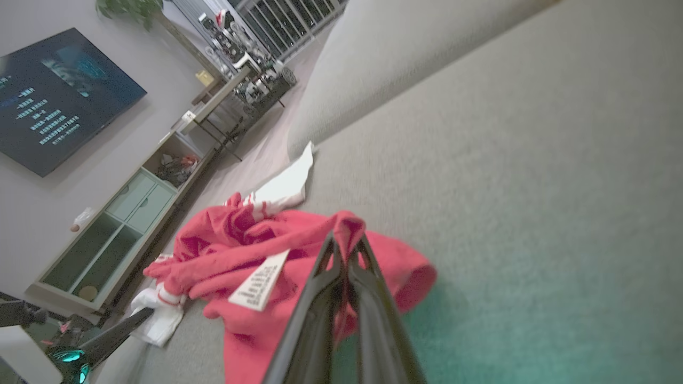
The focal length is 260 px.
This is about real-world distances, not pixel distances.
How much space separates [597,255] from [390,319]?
101 millimetres

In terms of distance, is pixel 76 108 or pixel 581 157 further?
pixel 76 108

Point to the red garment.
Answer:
(299,250)

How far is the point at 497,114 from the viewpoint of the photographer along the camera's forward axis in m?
0.179

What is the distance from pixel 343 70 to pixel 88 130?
254.4 cm

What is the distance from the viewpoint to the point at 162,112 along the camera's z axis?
2633 mm

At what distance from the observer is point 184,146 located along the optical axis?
2.417m

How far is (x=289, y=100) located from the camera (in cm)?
255.4

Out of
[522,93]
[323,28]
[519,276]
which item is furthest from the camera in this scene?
[323,28]

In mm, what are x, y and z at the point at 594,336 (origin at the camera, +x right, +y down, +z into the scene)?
(91, 44, 90)

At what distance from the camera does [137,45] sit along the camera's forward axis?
2.603m

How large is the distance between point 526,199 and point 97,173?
9.358 ft

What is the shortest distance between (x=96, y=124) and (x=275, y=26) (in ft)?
8.322

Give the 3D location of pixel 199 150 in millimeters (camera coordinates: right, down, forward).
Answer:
(-1357, -604, 2492)

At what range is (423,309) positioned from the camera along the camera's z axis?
0.131 m

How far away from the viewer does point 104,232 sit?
192.1 cm

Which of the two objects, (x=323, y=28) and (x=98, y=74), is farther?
(x=323, y=28)

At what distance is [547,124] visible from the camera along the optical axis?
0.492ft
